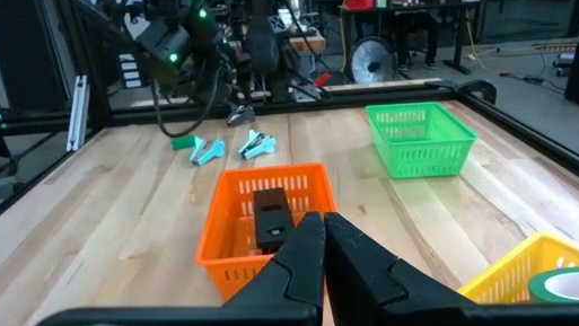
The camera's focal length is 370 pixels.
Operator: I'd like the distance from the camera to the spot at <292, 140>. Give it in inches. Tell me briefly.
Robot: I'd say 23.8 in.
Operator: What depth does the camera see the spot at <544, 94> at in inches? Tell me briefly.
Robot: 111.8 in.
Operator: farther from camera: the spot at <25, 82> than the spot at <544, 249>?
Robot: Yep.
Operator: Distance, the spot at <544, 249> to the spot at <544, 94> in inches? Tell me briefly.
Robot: My estimate is 126.7 in.
